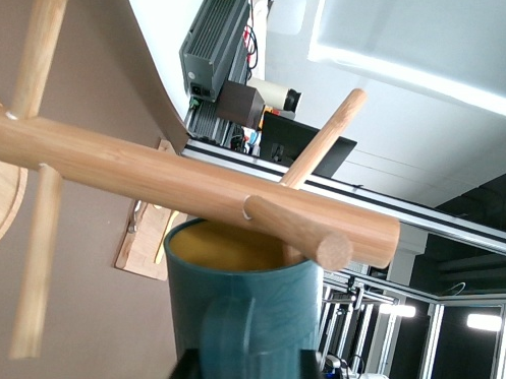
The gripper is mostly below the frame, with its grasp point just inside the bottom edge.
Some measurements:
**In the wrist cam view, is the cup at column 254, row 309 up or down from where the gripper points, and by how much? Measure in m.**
up: 0.031

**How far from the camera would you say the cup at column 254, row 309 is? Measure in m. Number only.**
0.147

